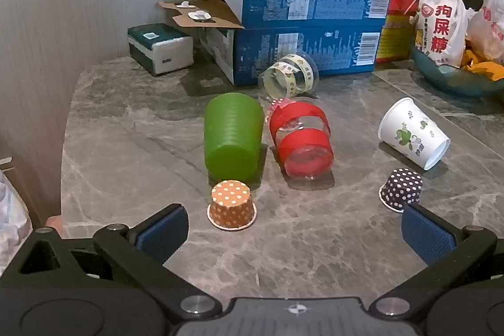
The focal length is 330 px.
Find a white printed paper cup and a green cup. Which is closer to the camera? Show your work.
White printed paper cup: at (405, 127), depth: about 39.4 cm
Green cup: at (233, 117), depth: about 34.8 cm
Compare the depths: 34.8 < 39.4
Closer to the camera: green cup
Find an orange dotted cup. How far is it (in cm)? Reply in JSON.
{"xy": [231, 209], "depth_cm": 28.8}
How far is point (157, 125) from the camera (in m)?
0.427
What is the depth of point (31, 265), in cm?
6.4
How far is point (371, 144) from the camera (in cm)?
44.0
